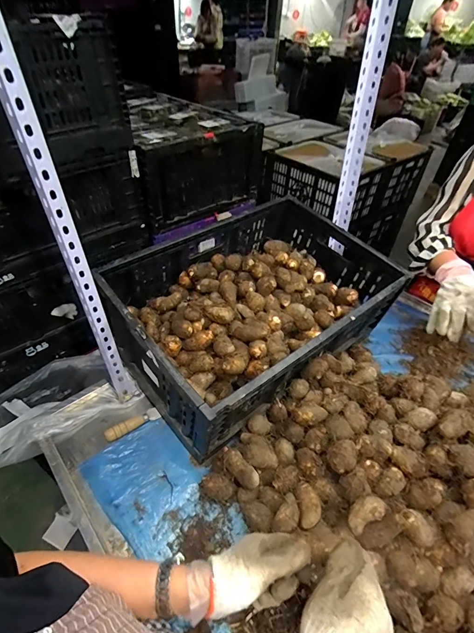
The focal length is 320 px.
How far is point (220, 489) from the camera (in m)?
0.60
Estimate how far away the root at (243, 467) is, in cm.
60.7
